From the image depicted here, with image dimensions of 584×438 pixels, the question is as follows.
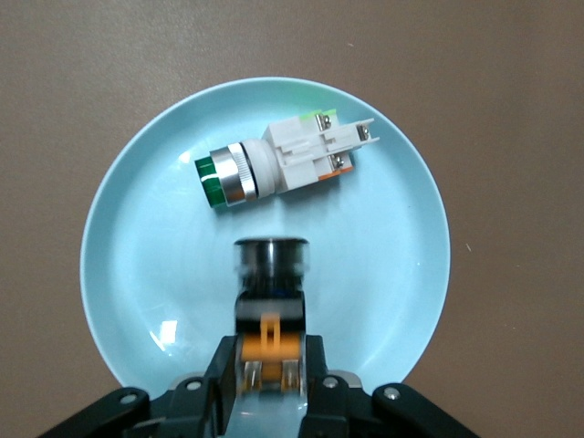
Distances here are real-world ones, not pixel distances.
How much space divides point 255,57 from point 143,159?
77mm

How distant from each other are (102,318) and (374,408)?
12.7cm

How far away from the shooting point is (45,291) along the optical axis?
0.547 ft

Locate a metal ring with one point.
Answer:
(234, 173)

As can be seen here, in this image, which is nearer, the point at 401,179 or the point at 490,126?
the point at 401,179

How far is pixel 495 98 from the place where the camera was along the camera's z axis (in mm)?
216

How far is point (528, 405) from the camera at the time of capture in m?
0.24

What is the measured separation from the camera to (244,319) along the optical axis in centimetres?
15.1

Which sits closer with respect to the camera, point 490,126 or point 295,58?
point 295,58

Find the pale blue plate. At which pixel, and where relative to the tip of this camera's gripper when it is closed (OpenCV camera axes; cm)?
[138,200], offset (-6.5, -7.3, 0.5)

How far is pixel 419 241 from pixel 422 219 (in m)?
0.01

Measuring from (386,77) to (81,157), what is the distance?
0.17m

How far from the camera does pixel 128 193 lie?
0.548ft

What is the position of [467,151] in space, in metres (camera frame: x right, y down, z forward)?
(0.105, -0.044, 0.213)

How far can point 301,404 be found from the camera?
0.19 m

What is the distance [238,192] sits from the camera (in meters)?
0.16

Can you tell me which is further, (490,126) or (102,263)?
(490,126)

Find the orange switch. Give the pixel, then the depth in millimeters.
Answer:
(270, 301), 150 millimeters

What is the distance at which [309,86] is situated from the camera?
17.2cm

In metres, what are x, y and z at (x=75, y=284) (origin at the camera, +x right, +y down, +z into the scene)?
(-0.106, 0.030, 0.170)
